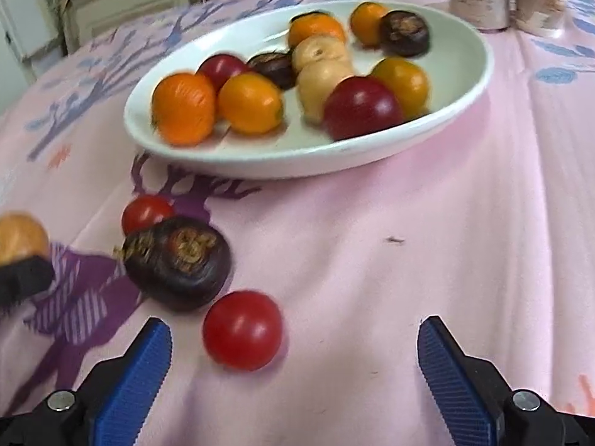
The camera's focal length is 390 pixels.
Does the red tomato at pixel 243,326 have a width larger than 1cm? Yes.
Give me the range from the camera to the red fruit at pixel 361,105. Its depth is about 17.5cm.
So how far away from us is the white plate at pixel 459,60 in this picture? 23.9cm or so.
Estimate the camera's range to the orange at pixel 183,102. Maybe 21.3cm.
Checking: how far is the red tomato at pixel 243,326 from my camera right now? About 12.8cm.
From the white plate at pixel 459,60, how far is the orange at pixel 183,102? ~18.8cm
